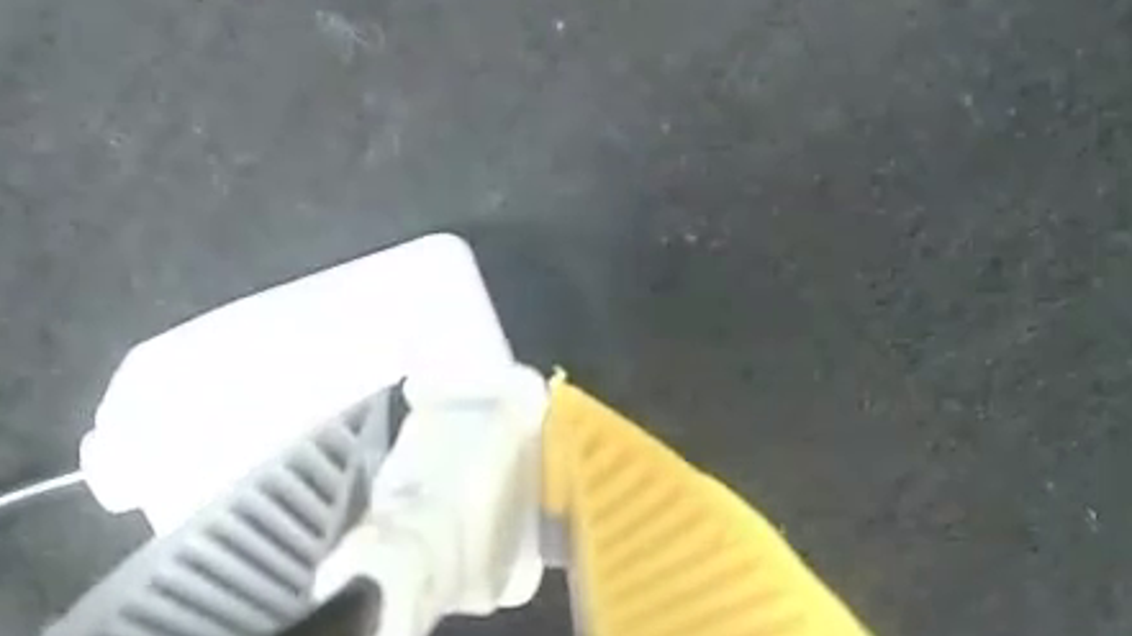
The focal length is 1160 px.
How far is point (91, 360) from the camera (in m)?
0.151
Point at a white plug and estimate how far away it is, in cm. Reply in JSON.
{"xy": [450, 527], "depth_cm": 10.7}
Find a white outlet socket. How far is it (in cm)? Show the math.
Pixel: (278, 373)
Edge pixels: (83, 470), (480, 283)
Size in pixels = √((480 − 83)² + (470 − 283)²) = 439 px
Real size ≈ 5.5 cm
Distance = focal length × real size / size in pixels = 1160 × 5.5 / 439 = 14.5 cm
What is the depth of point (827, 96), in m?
0.139
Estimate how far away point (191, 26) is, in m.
0.134
